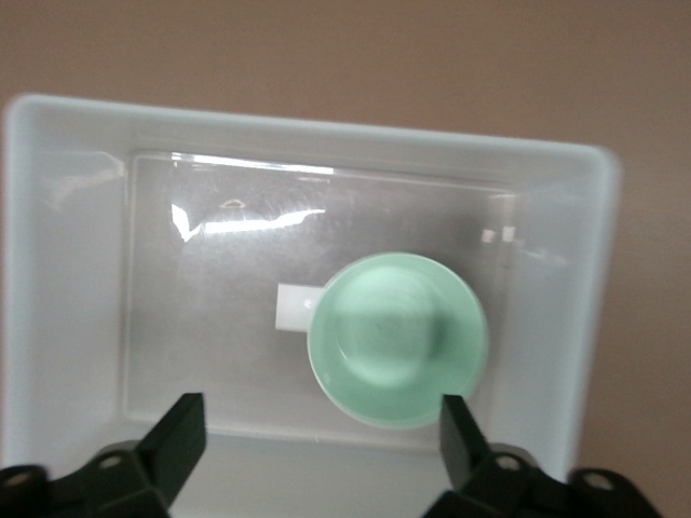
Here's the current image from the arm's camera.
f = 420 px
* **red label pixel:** Not in view
